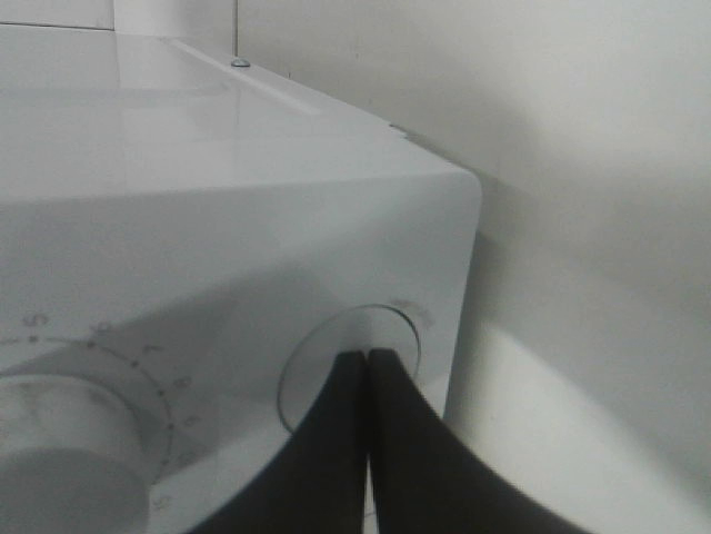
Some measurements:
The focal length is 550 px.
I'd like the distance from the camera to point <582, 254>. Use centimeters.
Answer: Roughly 12 centimeters
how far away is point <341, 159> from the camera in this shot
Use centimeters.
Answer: Roughly 11 centimeters
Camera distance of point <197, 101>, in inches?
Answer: Roughly 6 inches
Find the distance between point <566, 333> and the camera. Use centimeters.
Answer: Roughly 13 centimeters
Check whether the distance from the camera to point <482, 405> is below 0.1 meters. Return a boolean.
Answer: False
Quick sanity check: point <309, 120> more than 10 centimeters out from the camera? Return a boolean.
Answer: True
